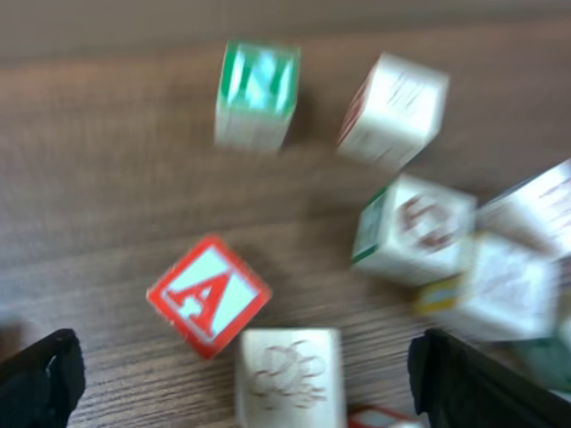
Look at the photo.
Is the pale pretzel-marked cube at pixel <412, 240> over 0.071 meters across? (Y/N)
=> N
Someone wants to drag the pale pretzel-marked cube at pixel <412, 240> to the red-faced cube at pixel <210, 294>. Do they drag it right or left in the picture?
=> left
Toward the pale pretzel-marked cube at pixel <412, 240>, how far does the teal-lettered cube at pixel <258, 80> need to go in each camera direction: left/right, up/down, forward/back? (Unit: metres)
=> right by 0.056 meters, down by 0.065 meters, back by 0.021 meters
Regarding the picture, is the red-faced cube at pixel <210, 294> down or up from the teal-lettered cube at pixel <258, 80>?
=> down
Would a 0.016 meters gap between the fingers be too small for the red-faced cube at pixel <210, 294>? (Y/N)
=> Y
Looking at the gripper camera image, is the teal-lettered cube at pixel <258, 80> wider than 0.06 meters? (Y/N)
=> N
